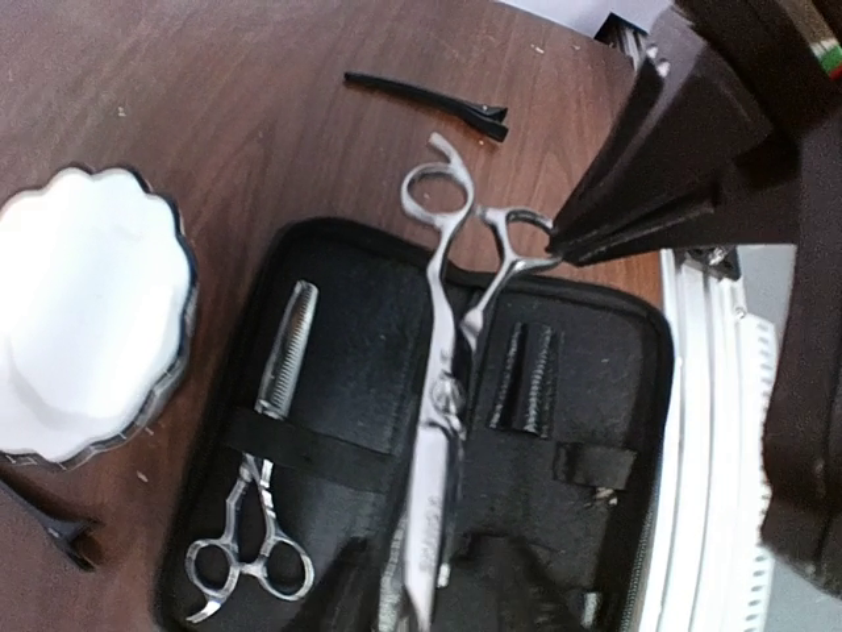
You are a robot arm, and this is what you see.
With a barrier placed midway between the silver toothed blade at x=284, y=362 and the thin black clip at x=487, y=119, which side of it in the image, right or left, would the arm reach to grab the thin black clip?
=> Right
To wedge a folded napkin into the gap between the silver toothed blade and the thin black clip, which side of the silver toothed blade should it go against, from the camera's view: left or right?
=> Right
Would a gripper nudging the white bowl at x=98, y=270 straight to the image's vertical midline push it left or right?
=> Right
